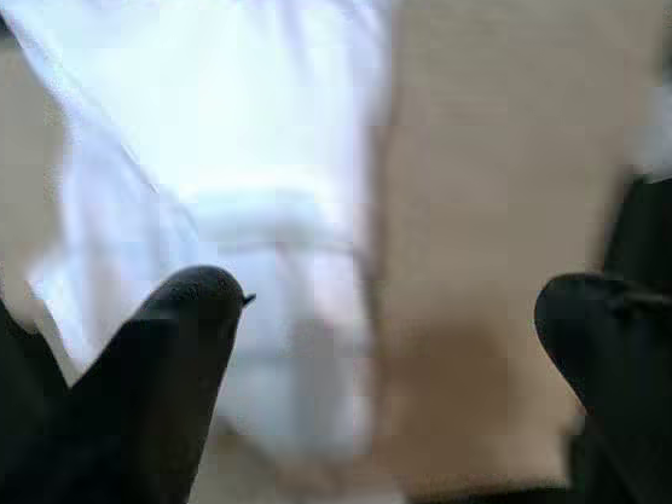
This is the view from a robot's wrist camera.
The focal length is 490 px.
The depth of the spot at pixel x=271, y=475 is 257 millimetres.
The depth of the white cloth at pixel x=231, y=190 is 184 millimetres.
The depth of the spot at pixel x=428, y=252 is 207 millimetres.
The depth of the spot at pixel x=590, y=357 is 81 millimetres.
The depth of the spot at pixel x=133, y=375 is 65 millimetres.
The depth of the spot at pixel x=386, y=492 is 274 millimetres.
